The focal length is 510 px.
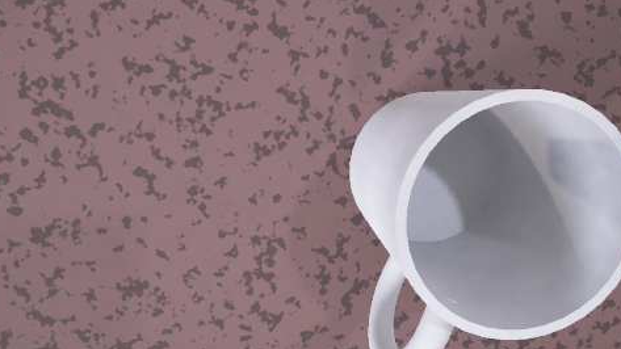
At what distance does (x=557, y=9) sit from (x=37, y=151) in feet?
0.774

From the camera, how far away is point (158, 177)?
0.735ft

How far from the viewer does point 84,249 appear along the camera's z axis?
22.7 centimetres

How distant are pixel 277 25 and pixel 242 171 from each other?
0.214 feet

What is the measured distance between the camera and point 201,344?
0.237 m

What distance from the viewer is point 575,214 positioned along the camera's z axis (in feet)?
0.552

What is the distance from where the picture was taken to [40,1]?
0.690ft

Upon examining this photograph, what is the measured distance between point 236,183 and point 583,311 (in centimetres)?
14.3

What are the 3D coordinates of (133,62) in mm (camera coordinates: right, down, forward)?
(-75, -48, 216)

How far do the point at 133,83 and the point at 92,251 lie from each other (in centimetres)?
7.7

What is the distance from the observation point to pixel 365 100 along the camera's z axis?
22.4cm

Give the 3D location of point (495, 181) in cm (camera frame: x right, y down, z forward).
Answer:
(8.4, 0.3, 22.9)

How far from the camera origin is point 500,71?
0.740ft

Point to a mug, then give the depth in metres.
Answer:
[492,215], 0.222 metres

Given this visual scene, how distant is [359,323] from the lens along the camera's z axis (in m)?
0.240
